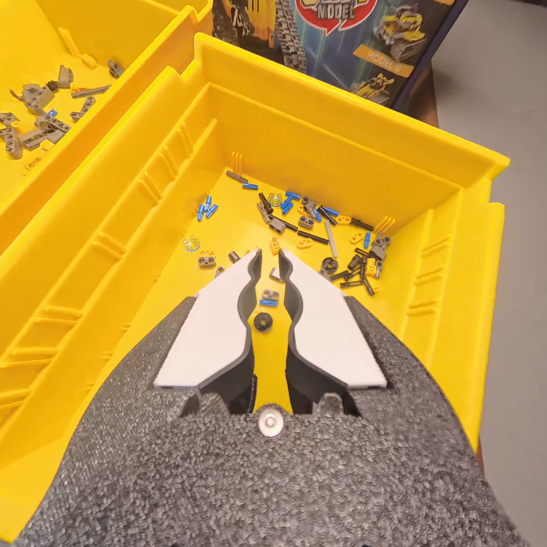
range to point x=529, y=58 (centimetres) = 23
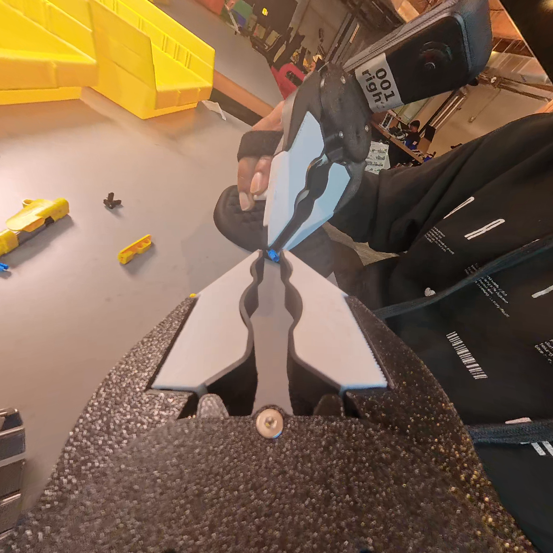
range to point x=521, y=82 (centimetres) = 385
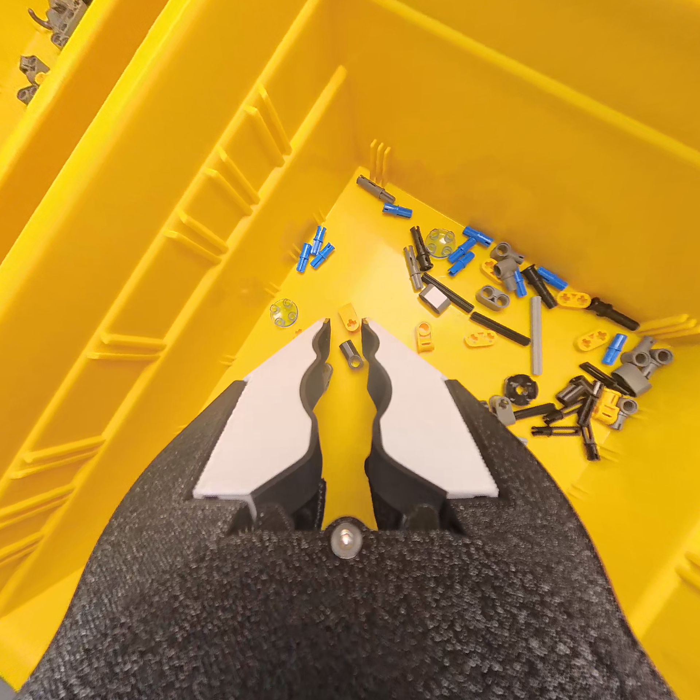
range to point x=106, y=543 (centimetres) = 5
